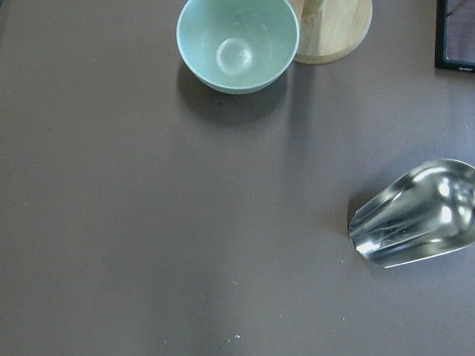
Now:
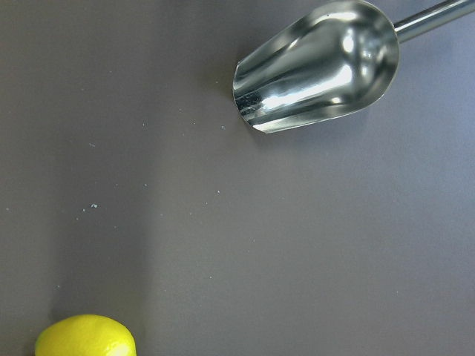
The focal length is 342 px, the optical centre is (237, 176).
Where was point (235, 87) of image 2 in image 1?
[351, 228]
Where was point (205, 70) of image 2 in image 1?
[324, 215]
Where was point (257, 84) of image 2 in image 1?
[370, 227]
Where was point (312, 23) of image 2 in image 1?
[412, 179]
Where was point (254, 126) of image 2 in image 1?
[369, 261]
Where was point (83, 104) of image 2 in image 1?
[228, 249]
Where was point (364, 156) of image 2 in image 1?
[468, 281]
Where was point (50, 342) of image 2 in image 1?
out of view
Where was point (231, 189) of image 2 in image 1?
[354, 317]
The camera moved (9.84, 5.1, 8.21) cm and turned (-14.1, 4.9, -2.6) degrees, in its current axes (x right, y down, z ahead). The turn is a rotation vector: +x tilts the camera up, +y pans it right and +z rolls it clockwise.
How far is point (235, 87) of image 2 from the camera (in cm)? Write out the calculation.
Same point in image 1: (351, 228)
Lens distortion: small
Without the rotation = (351, 228) rotated by (14.1, -4.9, 2.6) degrees = (318, 147)
Shift in x = 318 - 235 = 83 px
Pixels from centre = 318 - 237 = 81 px
Depth = (focal length · move right - pixels from centre · move ahead) / shift = (342 · 9.84 - 81 · 8.21) / 83 = (3365.28 - 665.01) / 83 = 2700.27 / 83 = 32.5 cm
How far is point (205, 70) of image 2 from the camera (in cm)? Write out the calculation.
Same point in image 1: (324, 215)
Lens distortion: small
Without the rotation = (324, 215) rotated by (14.1, -4.9, 2.6) degrees = (293, 134)
Shift in x = 293 - 205 = 88 px
Pixels from centre = 293 - 237 = 56 px
Depth = (focal length · move right - pixels from centre · move ahead) / shift = (342 · 9.84 - 56 · 8.21) / 88 = (3365.28 - 459.76) / 88 = 2905.52 / 88 = 33.0 cm
